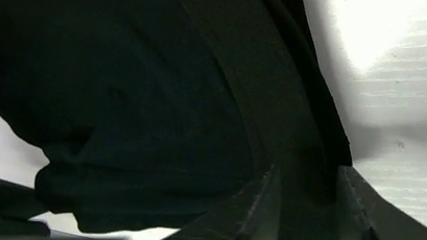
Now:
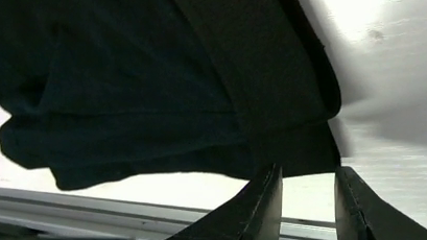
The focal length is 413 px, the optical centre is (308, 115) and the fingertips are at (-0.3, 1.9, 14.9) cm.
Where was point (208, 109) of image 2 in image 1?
[233, 175]
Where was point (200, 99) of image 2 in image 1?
[228, 166]
